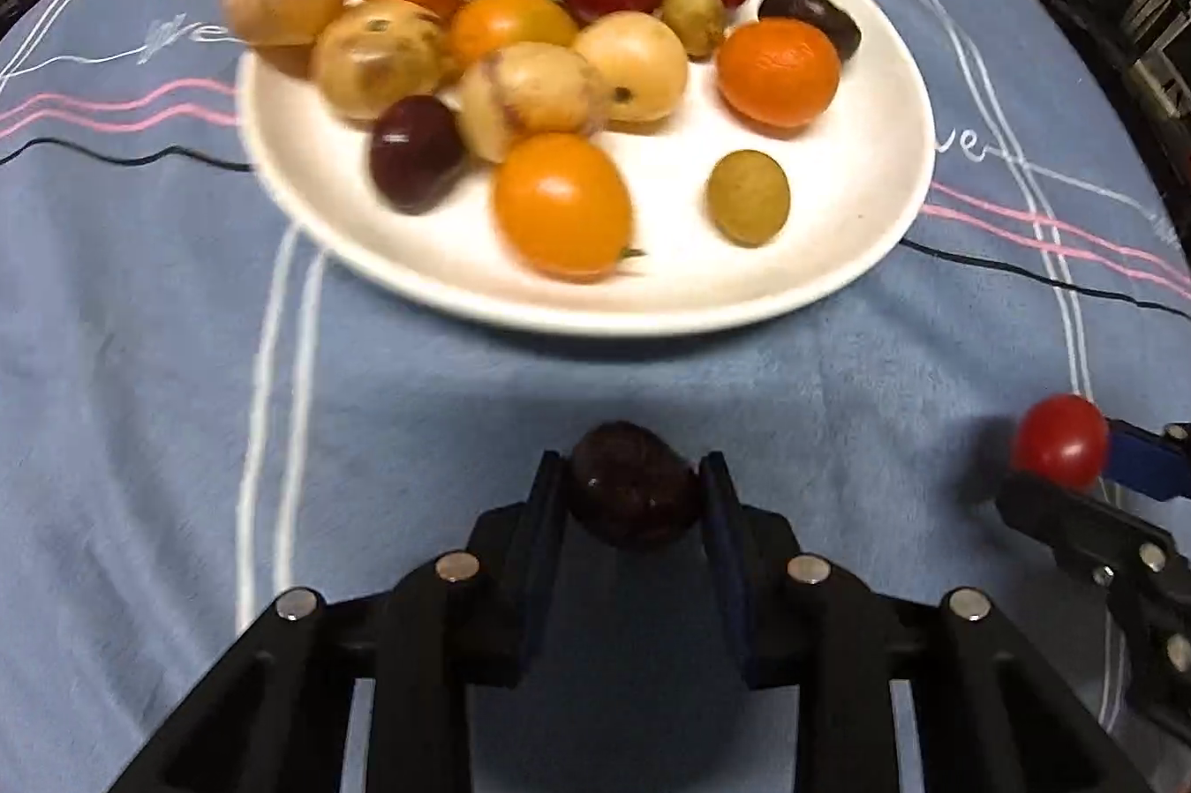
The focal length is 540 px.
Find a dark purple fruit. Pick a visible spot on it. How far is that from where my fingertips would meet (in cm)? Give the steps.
Where the fingertips would meet: at (628, 468), depth ≈ 13.1 cm
Dark purple fruit: at (630, 481), depth ≈ 10.6 cm
Forward = object depth - fingertip depth = 10.6 - 13.1 = -2.5 cm
Right of the fingertips ≈ 0.0 cm
Down from the fingertips ≈ -0.4 cm
Distance = √(forward² + right² + down²) = √((-2.5)² + 0.0² + (-0.4)²) = 2.5 cm
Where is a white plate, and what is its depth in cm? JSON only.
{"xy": [853, 262], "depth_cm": 13.5}
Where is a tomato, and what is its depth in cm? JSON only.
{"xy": [1057, 444], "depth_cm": 10.4}
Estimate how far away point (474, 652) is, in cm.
6.4
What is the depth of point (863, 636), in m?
0.060
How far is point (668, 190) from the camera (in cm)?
16.8
